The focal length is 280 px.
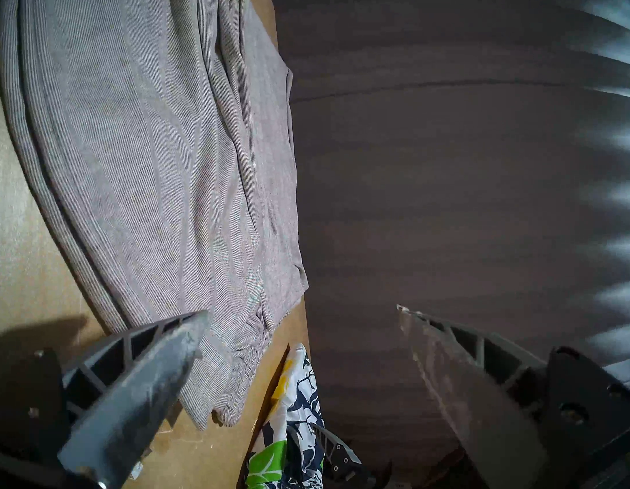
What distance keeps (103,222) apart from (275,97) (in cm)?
41.1

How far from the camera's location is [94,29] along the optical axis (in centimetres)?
12.5

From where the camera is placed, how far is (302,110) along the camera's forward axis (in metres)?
1.015

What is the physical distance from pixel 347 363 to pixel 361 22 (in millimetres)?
1352

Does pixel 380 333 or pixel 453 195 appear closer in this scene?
pixel 453 195

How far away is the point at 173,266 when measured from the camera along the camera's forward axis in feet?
0.643

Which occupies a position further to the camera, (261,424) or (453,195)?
(453,195)

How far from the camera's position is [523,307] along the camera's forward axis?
1.066 meters

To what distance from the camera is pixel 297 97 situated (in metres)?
1.005

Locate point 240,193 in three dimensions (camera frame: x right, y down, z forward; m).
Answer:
(-0.082, -0.057, 0.307)

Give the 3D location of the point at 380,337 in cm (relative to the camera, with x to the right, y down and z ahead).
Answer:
(27.5, 38.9, 117.0)

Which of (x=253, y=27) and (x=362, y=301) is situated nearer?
(x=253, y=27)

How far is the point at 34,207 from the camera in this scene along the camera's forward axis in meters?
0.110

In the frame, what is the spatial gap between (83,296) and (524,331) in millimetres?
1429

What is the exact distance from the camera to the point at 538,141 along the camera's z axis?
0.928 metres

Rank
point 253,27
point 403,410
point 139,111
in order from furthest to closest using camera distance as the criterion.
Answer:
point 403,410
point 253,27
point 139,111

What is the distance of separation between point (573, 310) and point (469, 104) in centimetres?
97.0

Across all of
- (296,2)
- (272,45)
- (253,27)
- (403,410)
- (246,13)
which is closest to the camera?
(246,13)

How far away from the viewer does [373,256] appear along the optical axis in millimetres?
1097

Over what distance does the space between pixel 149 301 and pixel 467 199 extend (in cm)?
109.3

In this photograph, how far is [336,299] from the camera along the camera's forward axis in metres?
1.158

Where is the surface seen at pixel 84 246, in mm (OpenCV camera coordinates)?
(-117, 1, 129)

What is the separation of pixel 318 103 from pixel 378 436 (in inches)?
60.38
